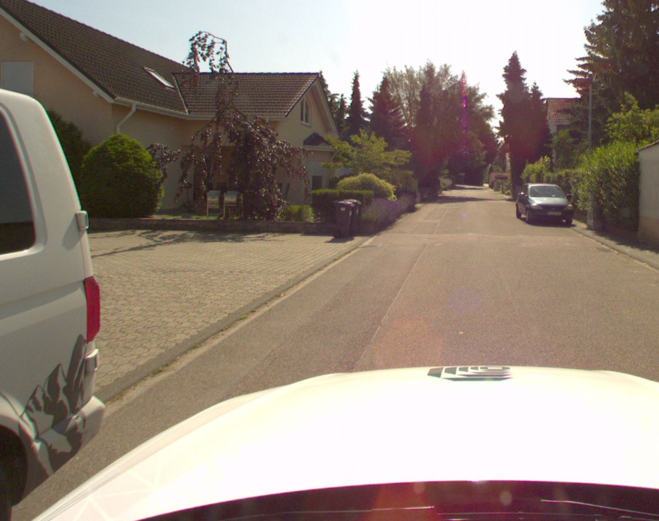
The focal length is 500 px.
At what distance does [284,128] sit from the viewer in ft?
73.8

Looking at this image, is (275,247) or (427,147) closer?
(275,247)

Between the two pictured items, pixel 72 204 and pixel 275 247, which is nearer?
pixel 72 204

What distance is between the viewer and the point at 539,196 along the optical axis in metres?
16.6

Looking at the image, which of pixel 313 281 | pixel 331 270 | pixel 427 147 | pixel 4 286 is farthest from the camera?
pixel 427 147

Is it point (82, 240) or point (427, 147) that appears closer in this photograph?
point (82, 240)

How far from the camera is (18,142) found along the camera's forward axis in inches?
92.6

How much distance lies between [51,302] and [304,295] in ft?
15.9

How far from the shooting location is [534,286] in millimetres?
6732

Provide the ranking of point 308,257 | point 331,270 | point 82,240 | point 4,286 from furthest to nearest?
point 308,257
point 331,270
point 82,240
point 4,286

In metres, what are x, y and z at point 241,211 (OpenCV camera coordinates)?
(-2.37, -1.46, 15.75)

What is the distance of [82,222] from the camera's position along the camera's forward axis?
8.51 ft

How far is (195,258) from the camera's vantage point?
48.2 feet

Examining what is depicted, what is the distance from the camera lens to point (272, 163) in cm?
1560

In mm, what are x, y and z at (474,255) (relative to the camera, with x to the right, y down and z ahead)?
(2867, -50, 9767)

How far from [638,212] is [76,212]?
12115mm

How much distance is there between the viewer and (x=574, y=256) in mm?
9255

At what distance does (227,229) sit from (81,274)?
12.9 m

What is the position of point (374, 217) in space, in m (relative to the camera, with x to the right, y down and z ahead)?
(1.34, -1.19, 14.55)

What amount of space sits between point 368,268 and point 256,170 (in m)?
7.45

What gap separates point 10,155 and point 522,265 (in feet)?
24.6

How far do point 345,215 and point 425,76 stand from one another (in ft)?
99.3

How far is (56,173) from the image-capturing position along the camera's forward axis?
2498mm
